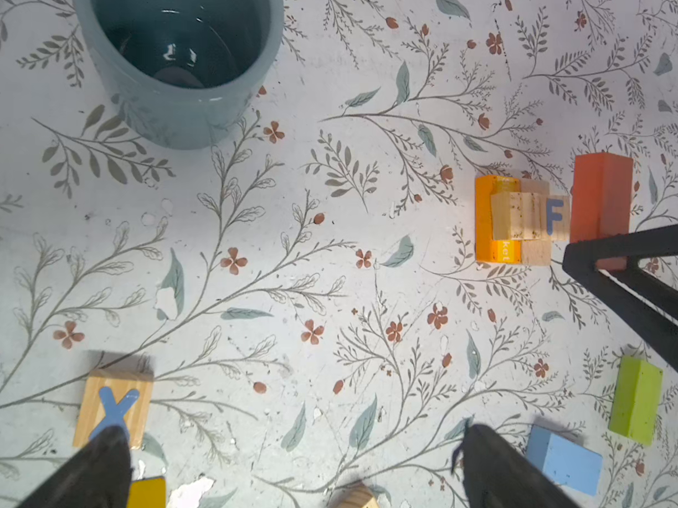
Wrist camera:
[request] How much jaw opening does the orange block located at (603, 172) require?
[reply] The orange block located at (603, 172) is approximately 3.3 centimeters in width.
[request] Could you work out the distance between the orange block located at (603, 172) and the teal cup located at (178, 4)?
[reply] The distance of the orange block located at (603, 172) from the teal cup located at (178, 4) is about 24.2 centimeters.
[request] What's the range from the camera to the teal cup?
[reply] In this image, the depth of the teal cup is roughly 19.3 centimeters.
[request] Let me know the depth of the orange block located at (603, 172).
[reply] The orange block located at (603, 172) appears at a camera distance of 20.3 centimeters.
